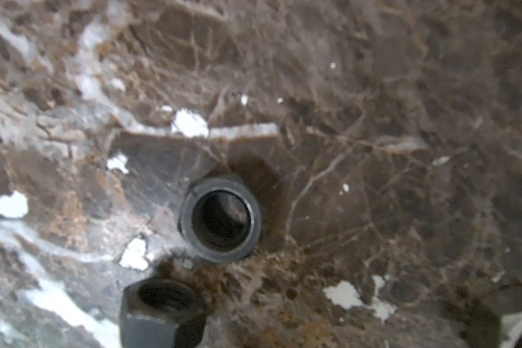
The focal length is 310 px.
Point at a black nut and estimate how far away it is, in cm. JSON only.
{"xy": [164, 311], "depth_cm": 7.4}
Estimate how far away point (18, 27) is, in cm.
8.0
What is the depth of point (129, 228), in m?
0.090
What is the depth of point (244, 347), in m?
0.096
